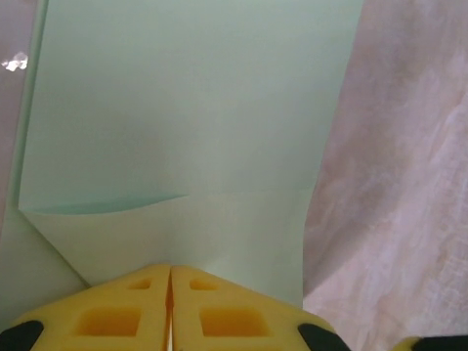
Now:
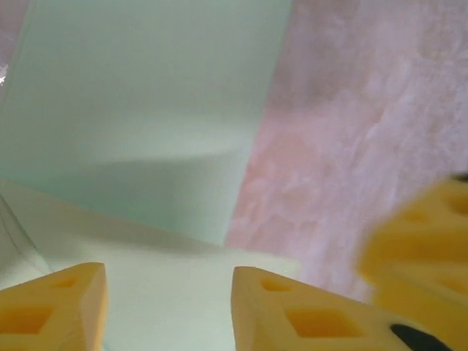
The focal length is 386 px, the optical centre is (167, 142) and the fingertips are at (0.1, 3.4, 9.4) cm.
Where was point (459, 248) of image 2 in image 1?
out of view
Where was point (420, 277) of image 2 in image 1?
out of view
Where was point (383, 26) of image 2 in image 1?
out of view
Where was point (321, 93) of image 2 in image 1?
[406, 72]
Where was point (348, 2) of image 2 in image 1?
out of view
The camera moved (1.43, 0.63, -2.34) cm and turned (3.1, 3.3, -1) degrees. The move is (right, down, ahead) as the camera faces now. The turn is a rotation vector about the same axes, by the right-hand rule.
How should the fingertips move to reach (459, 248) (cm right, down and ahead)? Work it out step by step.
Same point in image 1: out of view, so can't triangulate
Depth ≈ 8.2 cm
Right of the camera = (x − centre x) × depth ÷ focal length = (459 − 167) × 8.2 ÷ 386 = 6.2 cm
Down from the camera = (y − centre y) × depth ÷ focal length = (248 − 142) × 8.2 ÷ 386 = 2.3 cm
From the fingertips = (right, down, depth) − fingertips = (6.2, 2.3, 8.2) − (0.1, 3.4, 9.4) = (6.1, -1.1, -1.2) cm
Would the fingertips close on that exact spot? no
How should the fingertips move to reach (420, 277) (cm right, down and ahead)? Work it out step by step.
Same point in image 1: out of view, so can't triangulate
Depth ≈ 7.8 cm
Right of the camera = (x − centre x) × depth ÷ focal length = (420 − 167) × 7.8 ÷ 386 = 5.1 cm
Down from the camera = (y − centre y) × depth ÷ focal length = (277 − 142) × 7.8 ÷ 386 = 2.7 cm
From the fingertips = (right, down, depth) − fingertips = (5.1, 2.7, 7.8) − (0.1, 3.4, 9.4) = (5.0, -0.7, -1.6) cm
Would the fingertips close on that exact spot? no
